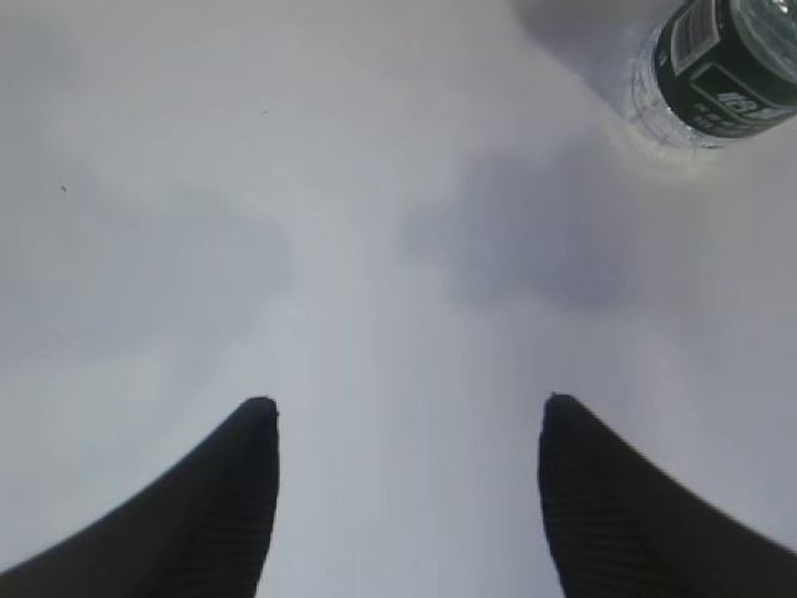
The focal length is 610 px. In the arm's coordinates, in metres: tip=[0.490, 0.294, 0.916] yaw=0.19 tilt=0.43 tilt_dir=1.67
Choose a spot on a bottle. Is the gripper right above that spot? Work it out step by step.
Bottle: at (715, 71)
Spot straight below the gripper: (391, 371)
Offset right in the picture ≈ 0.105 m
Offset up in the picture ≈ 0.107 m
Picture right, in the arm's axes = (cos(yaw), sin(yaw)) = (cos(0.19), sin(0.19)) = (0.982, 0.189)
Picture up, in the arm's axes = (-sin(yaw), cos(yaw)) = (-0.189, 0.982)
Move = offset right * picture right + offset up * picture up = 0.105 * (0.982, 0.189) + 0.107 * (-0.189, 0.982) = (0.083, 0.125) m
Goal = tip + move = (0.490, 0.294) + (0.083, 0.125) = (0.573, 0.419) m
Distance to move = sqrt(0.083^2 + 0.125^2) = 0.150 m
Lined up (within 0.02 m)? 0.150 >= 0.02, so no
